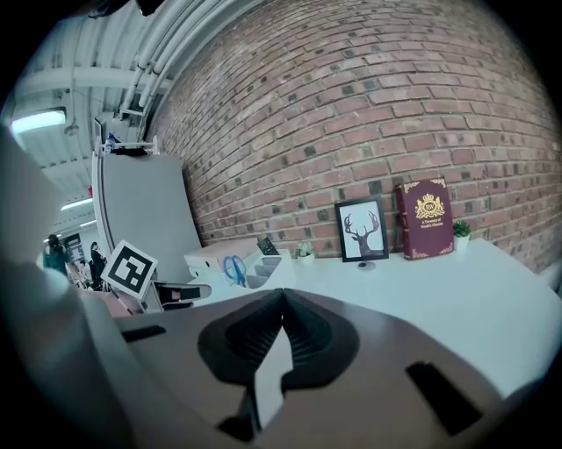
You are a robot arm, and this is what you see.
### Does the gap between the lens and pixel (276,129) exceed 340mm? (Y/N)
Y

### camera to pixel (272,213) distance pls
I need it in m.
0.573m

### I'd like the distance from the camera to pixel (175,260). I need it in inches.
25.0in

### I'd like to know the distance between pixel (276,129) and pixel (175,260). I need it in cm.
86.4cm

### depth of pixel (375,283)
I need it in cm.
28.3cm

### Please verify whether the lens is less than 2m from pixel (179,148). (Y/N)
Y

